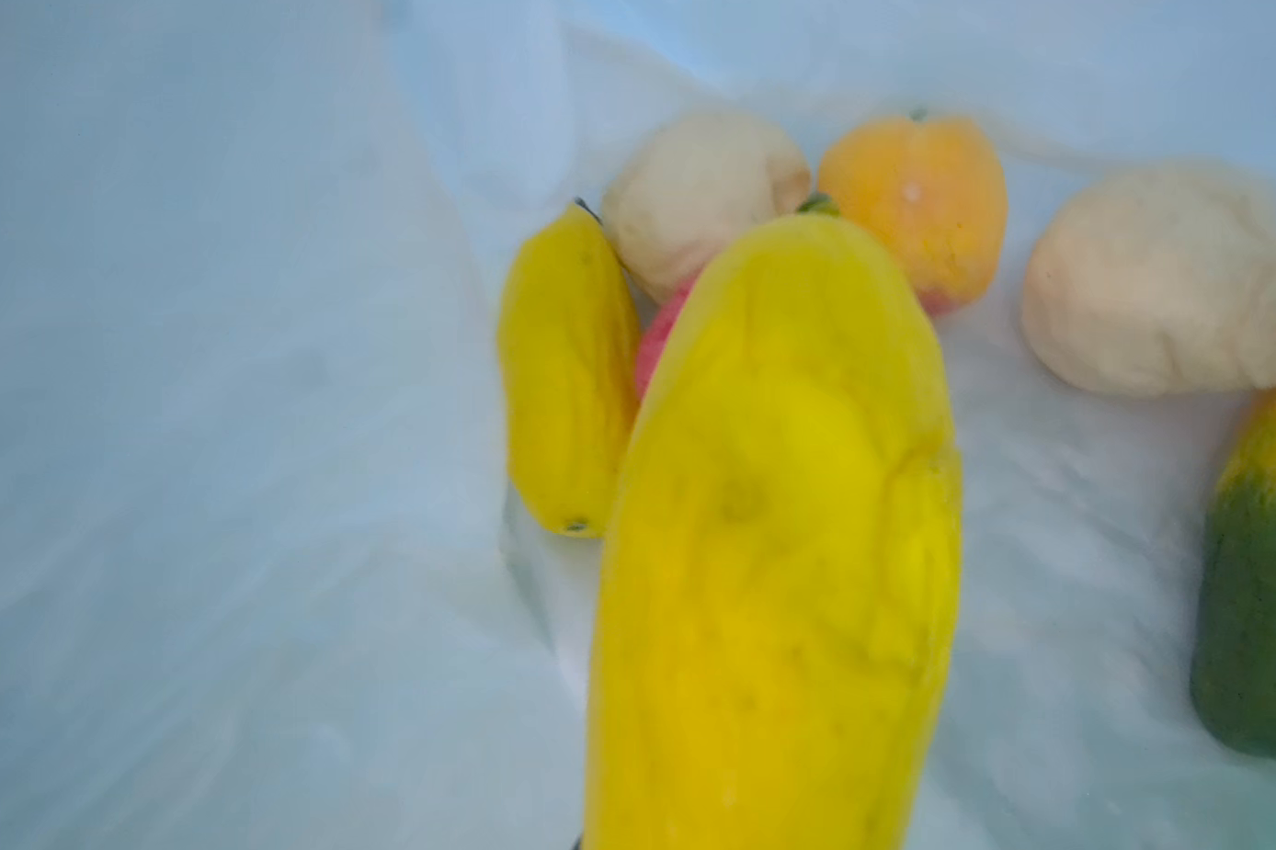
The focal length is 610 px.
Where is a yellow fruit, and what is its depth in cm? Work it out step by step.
Position in the image: (567, 325)
Edges: (561, 533), (573, 204)
Span in pixels = √((573 − 561)² + (533 − 204)²) = 329 px
Actual span ≈ 11.4 cm
Depth = focal length × actual span / span in pixels = 610 × 11.4 / 329 = 21.1 cm
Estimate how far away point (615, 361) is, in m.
0.21
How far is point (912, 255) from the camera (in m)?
0.20
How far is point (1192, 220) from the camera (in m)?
0.18
